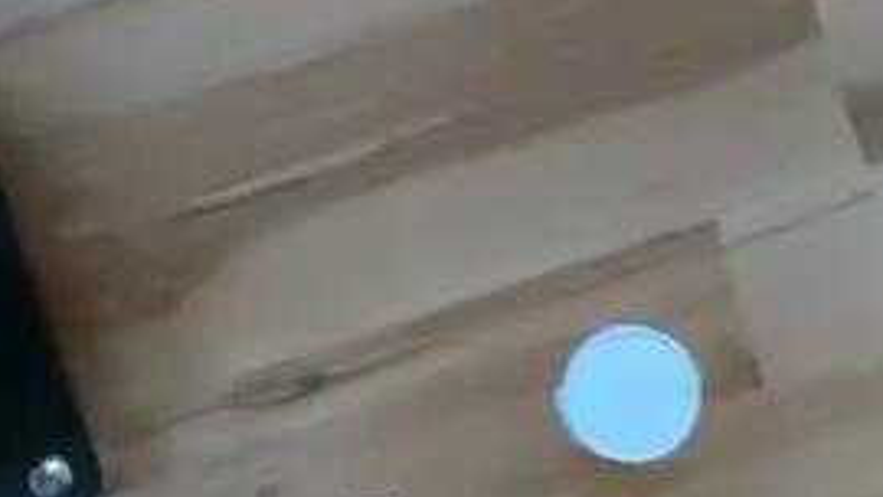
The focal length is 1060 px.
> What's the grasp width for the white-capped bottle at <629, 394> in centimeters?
2.9
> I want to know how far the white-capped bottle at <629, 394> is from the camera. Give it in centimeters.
20.2
